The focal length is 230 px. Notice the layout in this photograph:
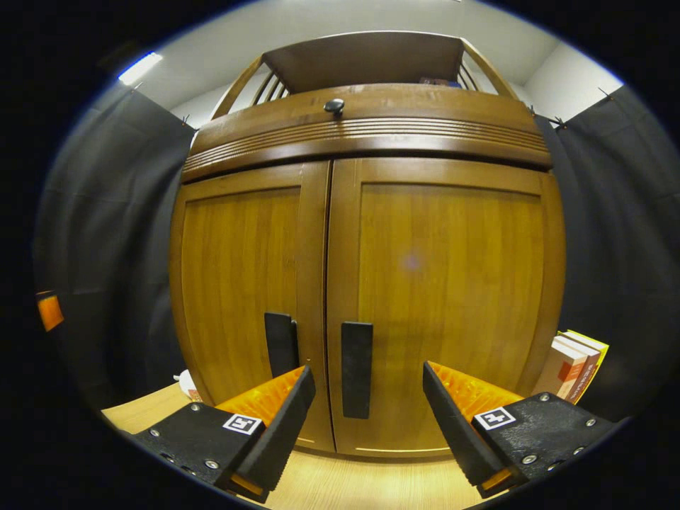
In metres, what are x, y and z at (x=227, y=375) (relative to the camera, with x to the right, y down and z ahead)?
(-0.195, 0.224, 0.294)

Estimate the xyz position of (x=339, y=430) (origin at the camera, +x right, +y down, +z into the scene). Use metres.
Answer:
(-0.011, 0.299, 0.245)

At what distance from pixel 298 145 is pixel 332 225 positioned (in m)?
0.130

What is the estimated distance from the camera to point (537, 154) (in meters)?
0.174

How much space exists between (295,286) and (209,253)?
14.9 centimetres

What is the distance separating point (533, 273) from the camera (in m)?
0.188

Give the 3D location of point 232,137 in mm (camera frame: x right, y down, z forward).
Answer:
(-178, -212, 289)

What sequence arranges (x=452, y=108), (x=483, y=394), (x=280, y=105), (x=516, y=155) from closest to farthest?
(x=483, y=394), (x=516, y=155), (x=452, y=108), (x=280, y=105)

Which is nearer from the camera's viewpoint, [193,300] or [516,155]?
[516,155]

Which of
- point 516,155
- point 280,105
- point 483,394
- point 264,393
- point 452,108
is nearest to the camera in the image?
point 483,394

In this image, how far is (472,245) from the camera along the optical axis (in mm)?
209

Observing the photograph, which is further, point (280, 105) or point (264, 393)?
point (280, 105)

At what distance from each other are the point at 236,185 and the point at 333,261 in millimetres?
184

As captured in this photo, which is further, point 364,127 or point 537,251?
point 364,127

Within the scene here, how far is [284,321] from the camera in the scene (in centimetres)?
23.2

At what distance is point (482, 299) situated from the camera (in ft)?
0.673

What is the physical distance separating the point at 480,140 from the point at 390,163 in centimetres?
11.8

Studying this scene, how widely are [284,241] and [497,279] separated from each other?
0.249 meters

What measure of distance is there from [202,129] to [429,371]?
20.87 inches

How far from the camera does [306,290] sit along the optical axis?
258mm

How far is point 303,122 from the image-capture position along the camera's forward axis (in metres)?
0.259

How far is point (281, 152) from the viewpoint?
0.852 ft

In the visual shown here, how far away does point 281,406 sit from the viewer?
0.090 meters
